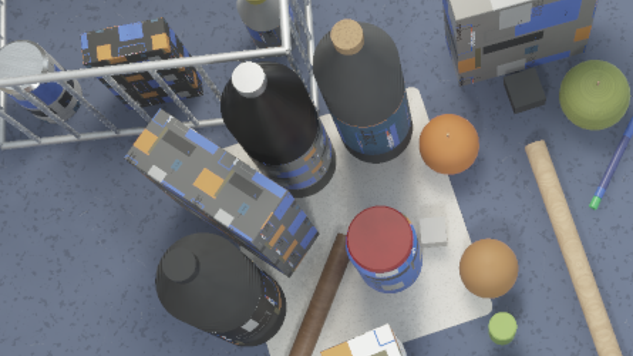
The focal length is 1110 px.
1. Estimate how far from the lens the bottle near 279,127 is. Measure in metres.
1.09 m.
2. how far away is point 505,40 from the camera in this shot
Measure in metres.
1.22 m.
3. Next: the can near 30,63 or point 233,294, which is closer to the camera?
Point 233,294.
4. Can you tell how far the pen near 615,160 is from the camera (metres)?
1.27 m.
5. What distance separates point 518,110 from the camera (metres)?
1.30 m.
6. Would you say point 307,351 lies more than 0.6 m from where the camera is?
Yes.
